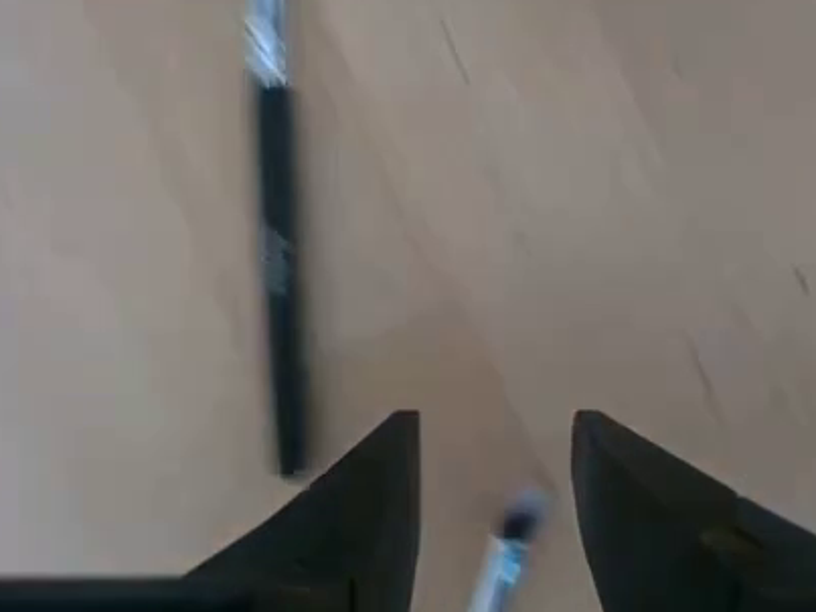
gap fingertips the small brush @ x=509, y=542:
39 mm
